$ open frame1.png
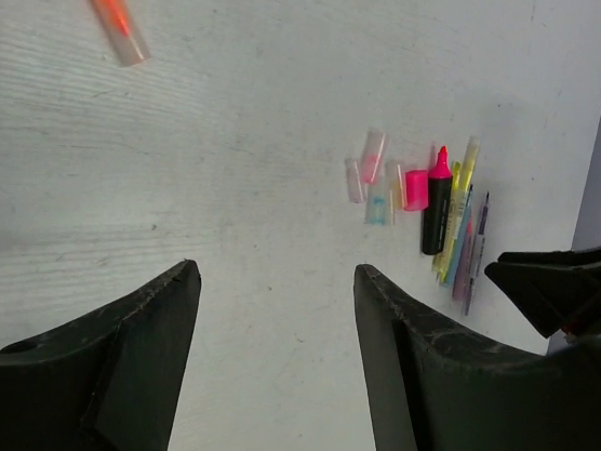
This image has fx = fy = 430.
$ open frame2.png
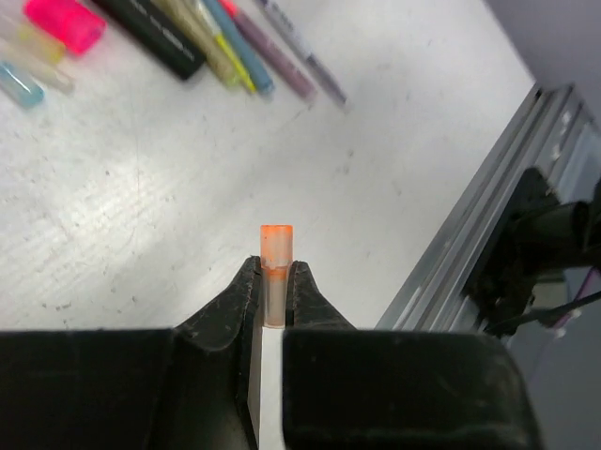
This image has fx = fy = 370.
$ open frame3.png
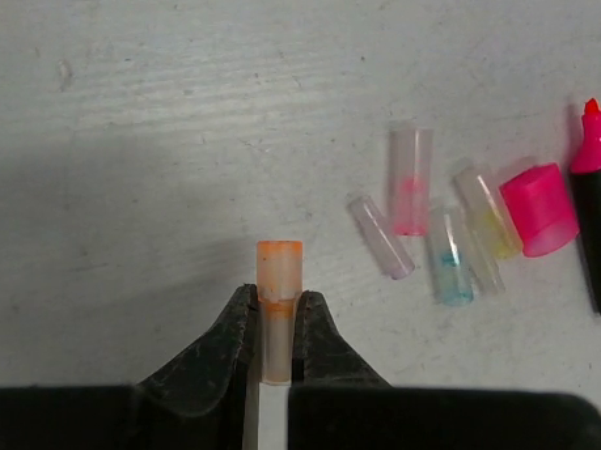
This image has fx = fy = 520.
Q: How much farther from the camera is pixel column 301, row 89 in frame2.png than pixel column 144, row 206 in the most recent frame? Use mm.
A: 111 mm.
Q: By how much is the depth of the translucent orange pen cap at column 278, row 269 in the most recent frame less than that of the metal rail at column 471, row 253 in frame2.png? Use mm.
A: 210 mm.
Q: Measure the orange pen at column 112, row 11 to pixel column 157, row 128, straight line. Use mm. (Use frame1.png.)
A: 56 mm.
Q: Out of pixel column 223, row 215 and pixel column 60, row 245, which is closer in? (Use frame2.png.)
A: Pixel column 60, row 245.
